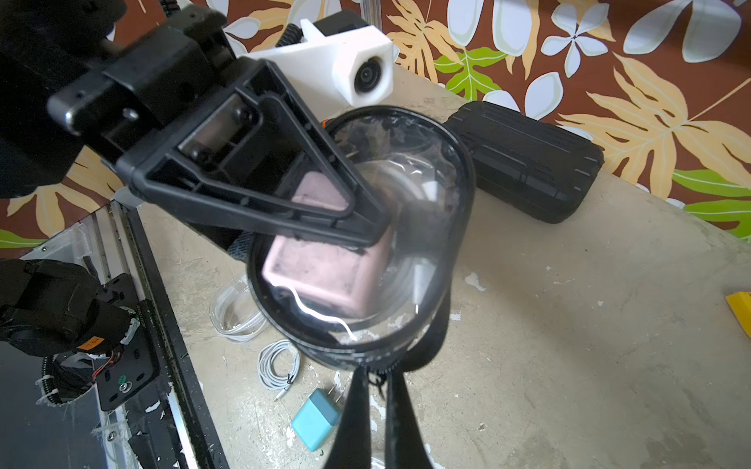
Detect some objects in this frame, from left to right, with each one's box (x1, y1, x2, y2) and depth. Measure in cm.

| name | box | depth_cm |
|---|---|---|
| coiled white cable | [257, 340, 300, 401] | 34.6 |
| blue power adapter | [291, 388, 340, 452] | 30.1 |

